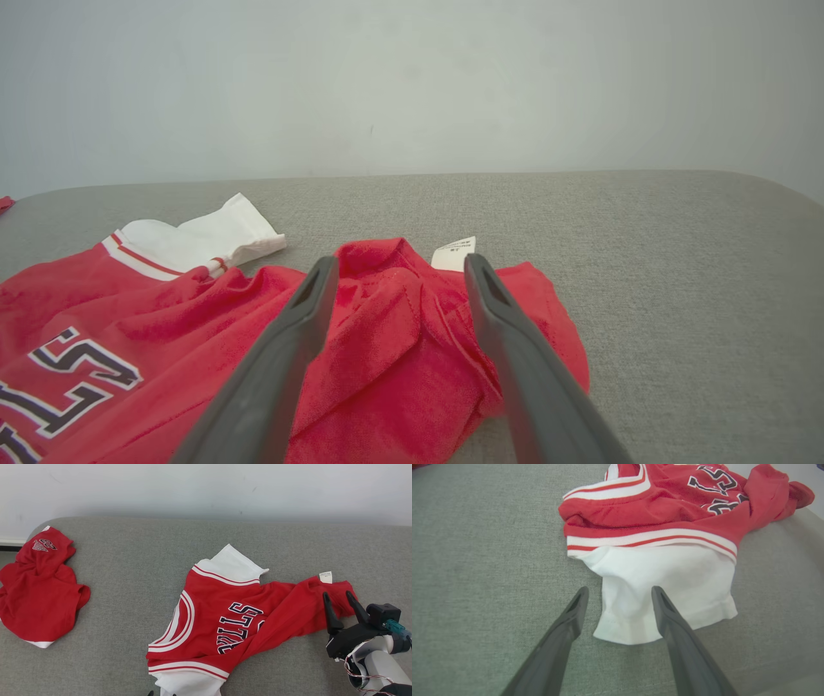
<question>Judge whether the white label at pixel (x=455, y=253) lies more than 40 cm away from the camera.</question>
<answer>No</answer>
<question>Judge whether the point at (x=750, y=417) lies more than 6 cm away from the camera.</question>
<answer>Yes</answer>
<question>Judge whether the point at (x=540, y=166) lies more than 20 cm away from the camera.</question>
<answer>Yes</answer>
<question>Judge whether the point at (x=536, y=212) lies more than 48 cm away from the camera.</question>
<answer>No</answer>
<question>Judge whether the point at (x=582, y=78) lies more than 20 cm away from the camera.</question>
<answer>Yes</answer>
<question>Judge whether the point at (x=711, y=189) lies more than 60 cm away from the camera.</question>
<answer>No</answer>
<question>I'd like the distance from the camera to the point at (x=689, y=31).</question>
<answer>34.7 cm</answer>
